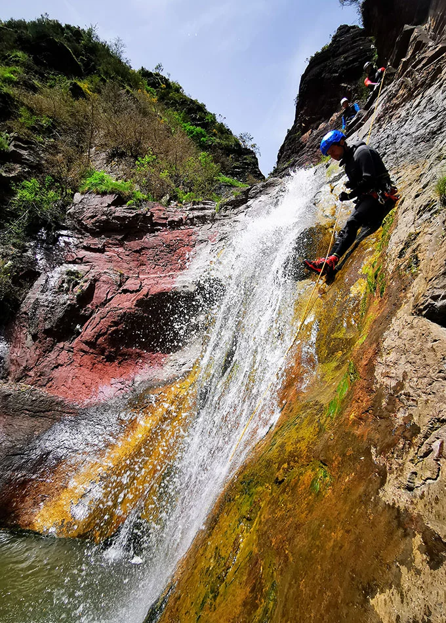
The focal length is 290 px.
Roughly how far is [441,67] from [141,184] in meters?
7.68

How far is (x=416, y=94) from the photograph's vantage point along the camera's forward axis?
5824 millimetres

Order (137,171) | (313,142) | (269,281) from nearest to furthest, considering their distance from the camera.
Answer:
(269,281) → (137,171) → (313,142)

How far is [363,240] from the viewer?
176 inches

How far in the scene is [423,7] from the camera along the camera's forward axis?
732 centimetres

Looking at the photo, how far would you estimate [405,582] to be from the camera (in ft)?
4.24

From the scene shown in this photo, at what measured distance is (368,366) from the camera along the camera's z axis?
2383mm

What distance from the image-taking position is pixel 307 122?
755 inches

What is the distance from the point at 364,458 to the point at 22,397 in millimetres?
5629

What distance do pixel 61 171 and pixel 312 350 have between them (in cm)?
914

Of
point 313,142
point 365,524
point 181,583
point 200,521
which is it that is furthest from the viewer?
point 313,142

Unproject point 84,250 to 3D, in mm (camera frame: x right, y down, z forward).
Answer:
(-3374, -1476, 6973)

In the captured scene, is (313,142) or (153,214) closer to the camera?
(153,214)

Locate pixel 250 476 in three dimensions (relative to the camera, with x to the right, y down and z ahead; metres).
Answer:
(0.28, 1.69, 2.93)

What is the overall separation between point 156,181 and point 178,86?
15911mm

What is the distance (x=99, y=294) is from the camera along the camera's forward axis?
6199 millimetres

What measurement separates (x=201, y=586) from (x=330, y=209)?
22.1ft

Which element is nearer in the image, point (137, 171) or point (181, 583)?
point (181, 583)

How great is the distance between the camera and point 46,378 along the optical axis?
5492mm

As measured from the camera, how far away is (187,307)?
6.28m

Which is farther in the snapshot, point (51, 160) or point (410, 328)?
point (51, 160)

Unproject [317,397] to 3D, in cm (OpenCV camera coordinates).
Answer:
(99, 90, 301)

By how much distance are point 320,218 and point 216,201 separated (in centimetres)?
426
